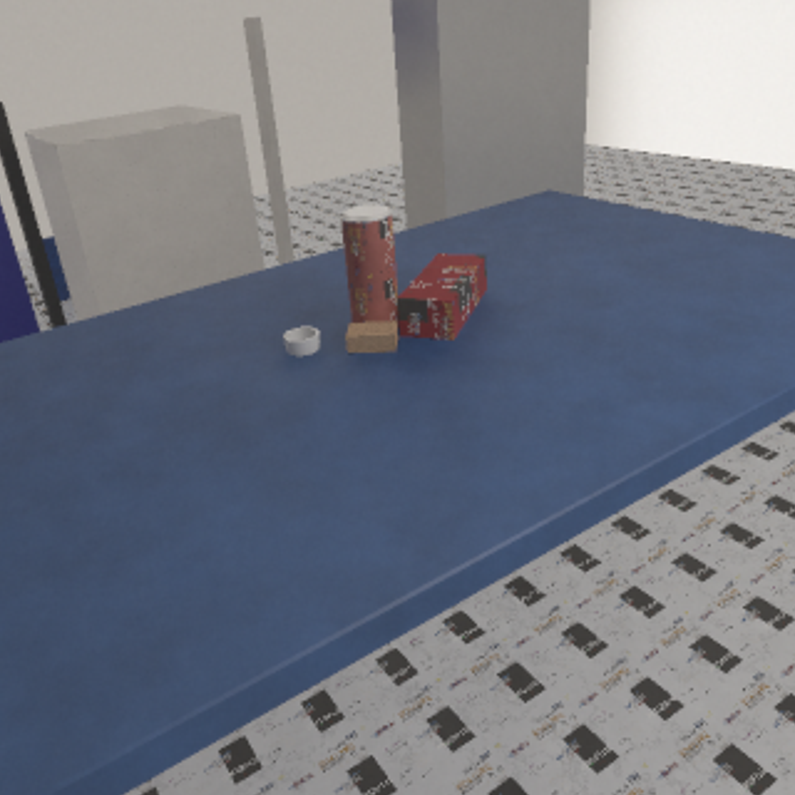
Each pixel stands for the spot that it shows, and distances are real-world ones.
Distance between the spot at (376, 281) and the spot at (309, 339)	9.2 centimeters
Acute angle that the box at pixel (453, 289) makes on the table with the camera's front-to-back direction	22°
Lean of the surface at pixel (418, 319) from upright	0°
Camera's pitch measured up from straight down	61°
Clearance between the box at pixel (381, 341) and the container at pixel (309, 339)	3.1 centimeters
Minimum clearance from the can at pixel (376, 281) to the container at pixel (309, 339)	4.2 centimeters
